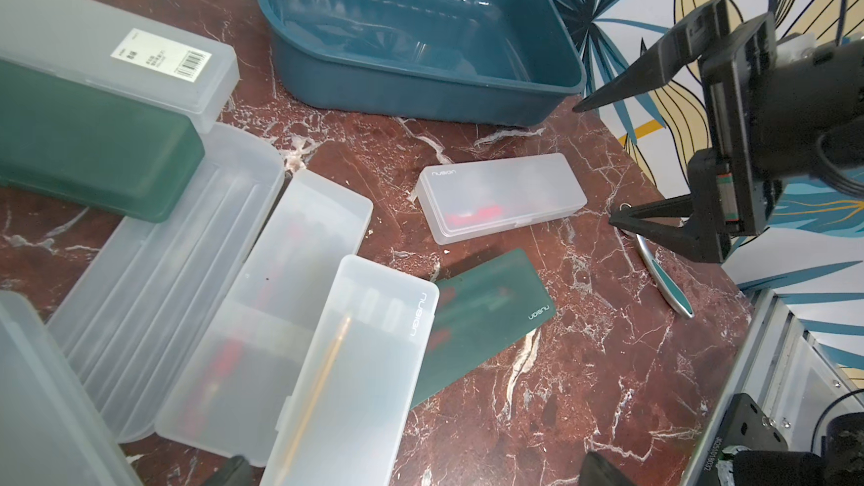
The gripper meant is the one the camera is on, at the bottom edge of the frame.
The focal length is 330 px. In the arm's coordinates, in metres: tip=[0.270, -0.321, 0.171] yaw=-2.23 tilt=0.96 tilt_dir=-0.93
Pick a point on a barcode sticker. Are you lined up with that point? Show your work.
Barcode sticker: pixel (143, 48)
Going straight down, the gripper lands at: (342, 456)
Offset right in the image ~ -0.171 m
Offset up in the image ~ 0.251 m
Image right, in the arm's axes = (cos(yaw), sin(yaw)) = (cos(-2.23), sin(-2.23)) = (-0.612, -0.790)
Image up, in the arm's axes = (-sin(yaw), cos(yaw)) = (0.790, -0.612)
Move = offset right * image right + offset up * image up = -0.171 * (-0.612, -0.790) + 0.251 * (0.790, -0.612) = (0.303, -0.019) m
New position = tip + move = (0.270, -0.321) + (0.303, -0.019) = (0.573, -0.340) m
Length of the move = sqrt(0.303**2 + (-0.019)**2) = 0.304 m
Lined up (within 0.02 m)? 0.304 >= 0.02, so no
